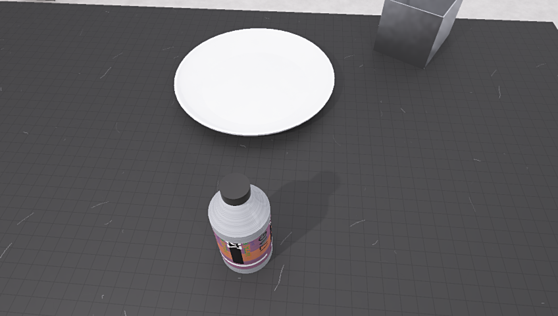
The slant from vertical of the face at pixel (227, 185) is 90°.
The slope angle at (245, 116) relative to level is 0°.
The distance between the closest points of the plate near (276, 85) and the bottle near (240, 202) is 5 in.
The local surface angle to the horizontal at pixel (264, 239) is 90°.
